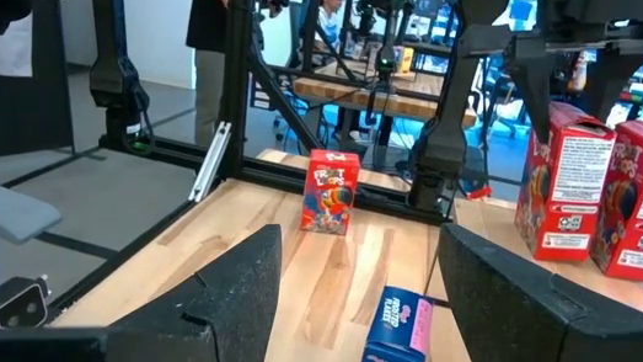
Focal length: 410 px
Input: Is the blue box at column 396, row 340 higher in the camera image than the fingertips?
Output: no
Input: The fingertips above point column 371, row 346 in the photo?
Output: yes
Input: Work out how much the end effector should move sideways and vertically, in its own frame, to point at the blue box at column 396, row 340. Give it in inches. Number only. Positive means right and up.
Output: (1.4, -5.9)
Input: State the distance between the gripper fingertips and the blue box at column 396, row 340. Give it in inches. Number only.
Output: 7.8
